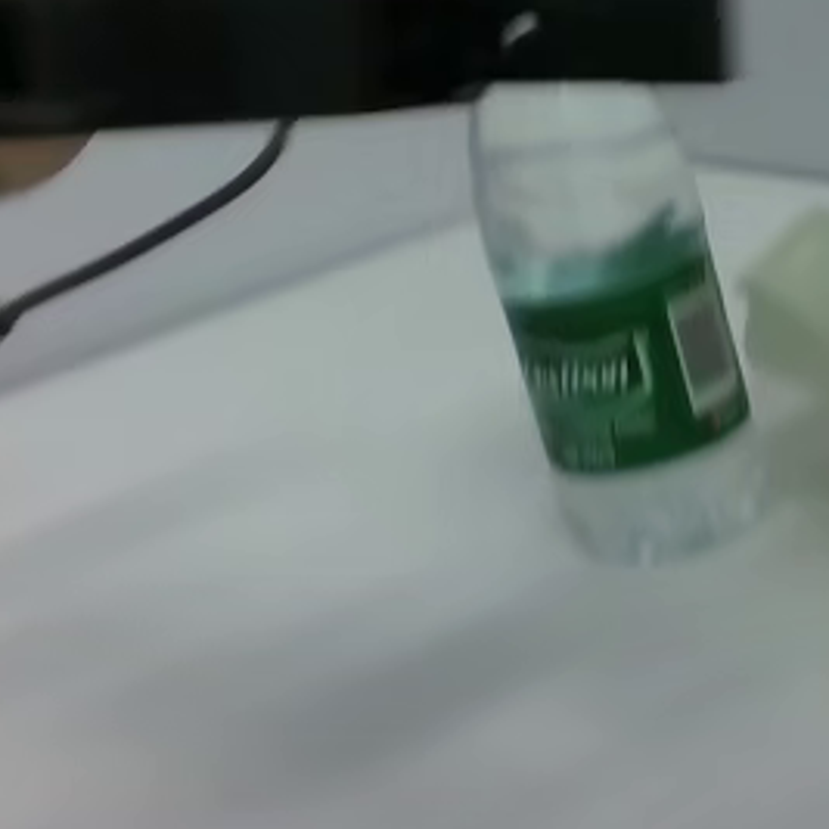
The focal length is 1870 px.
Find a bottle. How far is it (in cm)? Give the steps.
Position in the image: (591, 209)
Opposite edges: (515, 341), (717, 290)
Size in the image = √((717 - 515)² + (341 - 290)²) = 208 px
True size ≈ 5.6 cm
Depth = focal length · true size / size in the image = 1870 · 5.6 / 208 = 50.3 cm
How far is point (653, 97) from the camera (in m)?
0.503
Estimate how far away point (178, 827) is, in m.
0.449
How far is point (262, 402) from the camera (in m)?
0.760
